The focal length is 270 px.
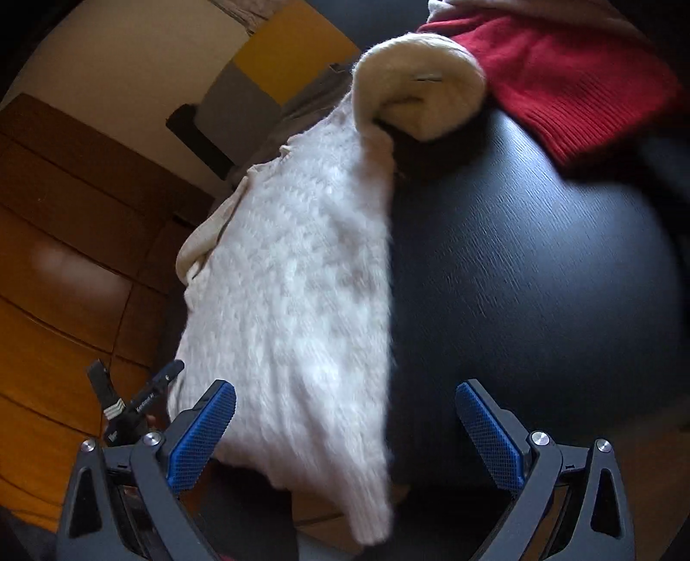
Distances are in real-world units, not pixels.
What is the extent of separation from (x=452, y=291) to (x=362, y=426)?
8.8 centimetres

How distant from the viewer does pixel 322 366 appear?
0.523 feet

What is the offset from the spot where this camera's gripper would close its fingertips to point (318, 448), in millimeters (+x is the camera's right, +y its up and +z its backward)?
(-16, -51, -10)

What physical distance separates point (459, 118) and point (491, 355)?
0.194 m

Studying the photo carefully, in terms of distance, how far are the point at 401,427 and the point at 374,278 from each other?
0.301 feet

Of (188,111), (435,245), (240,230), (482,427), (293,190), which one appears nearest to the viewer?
(482,427)

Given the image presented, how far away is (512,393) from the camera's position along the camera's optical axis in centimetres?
9.5

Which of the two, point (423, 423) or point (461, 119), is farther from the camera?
point (461, 119)

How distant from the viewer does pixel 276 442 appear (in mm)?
164

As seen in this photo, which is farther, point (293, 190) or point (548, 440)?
point (293, 190)

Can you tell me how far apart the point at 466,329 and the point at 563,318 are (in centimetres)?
5.1

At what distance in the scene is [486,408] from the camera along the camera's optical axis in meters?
0.083

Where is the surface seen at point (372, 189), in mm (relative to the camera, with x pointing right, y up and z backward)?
(23, 92, -204)

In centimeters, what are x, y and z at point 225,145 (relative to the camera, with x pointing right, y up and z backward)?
(-56.0, 73.4, -99.8)

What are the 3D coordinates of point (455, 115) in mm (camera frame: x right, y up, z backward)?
(94, 158, -170)

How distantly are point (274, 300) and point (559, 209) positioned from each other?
22.3 cm

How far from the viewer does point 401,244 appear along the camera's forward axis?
169 mm

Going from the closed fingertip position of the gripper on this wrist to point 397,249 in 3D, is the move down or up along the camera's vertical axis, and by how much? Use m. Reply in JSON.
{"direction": "up", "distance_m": 0.071}

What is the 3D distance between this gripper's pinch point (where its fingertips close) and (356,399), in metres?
0.021

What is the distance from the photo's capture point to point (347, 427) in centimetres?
13.2

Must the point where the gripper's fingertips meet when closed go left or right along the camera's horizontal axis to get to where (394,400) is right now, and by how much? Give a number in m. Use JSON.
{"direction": "right", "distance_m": 0.025}

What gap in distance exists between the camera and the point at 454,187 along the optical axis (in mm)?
160

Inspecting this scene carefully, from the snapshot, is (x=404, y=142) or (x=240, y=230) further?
(x=240, y=230)

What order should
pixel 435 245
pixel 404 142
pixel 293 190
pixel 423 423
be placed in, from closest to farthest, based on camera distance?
pixel 423 423
pixel 435 245
pixel 404 142
pixel 293 190

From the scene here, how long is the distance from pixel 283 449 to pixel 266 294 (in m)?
0.138

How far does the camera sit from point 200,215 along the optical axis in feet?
4.625

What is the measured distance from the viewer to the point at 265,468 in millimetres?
185
